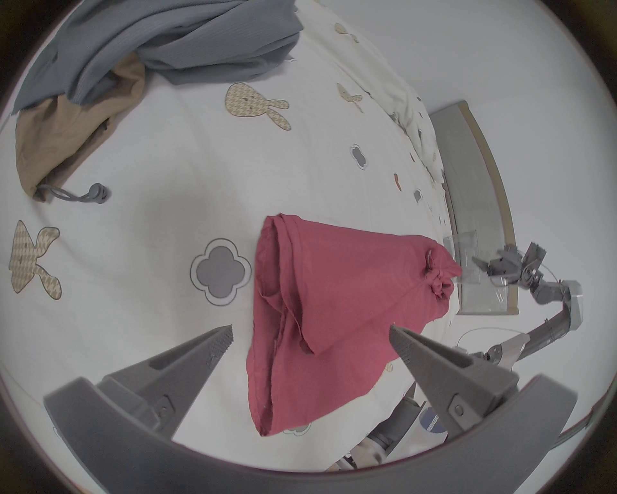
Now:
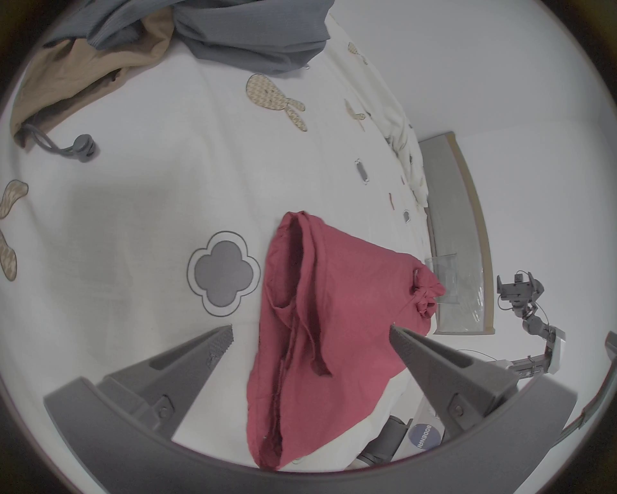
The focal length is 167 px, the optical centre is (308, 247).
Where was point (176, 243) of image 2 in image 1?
[181, 254]
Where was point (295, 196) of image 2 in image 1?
[280, 197]
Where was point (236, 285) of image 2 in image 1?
[232, 280]
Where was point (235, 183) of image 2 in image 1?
[222, 196]
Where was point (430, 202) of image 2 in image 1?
[447, 177]
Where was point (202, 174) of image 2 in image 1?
[194, 195]
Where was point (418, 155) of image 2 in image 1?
[429, 129]
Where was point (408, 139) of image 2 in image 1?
[414, 113]
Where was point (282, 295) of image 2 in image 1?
[272, 285]
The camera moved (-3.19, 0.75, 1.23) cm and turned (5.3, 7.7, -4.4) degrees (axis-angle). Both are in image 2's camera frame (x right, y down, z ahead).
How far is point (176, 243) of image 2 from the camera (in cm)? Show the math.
Same point in image 1: (181, 254)
Lens distortion: too large to triangulate
Estimated depth ≈ 7.2 cm
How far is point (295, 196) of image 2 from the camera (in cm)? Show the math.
Same point in image 1: (280, 197)
Lens distortion: small
With the camera's turn undone = (280, 197) rotated by (-5.3, -7.7, 4.4) degrees = (261, 209)
Disparity in x = 261 - 295 = -34 px
Pixels from centre = 261 - 308 = -47 px
Depth = (focal length · move right - pixels from centre · move ahead) / disparity = (167 · (-3.19) - (-47) · 1.23) / (-34) = (-532.73 - (-57.81)) / (-34) = -474.92 / (-34) = 14.0 cm
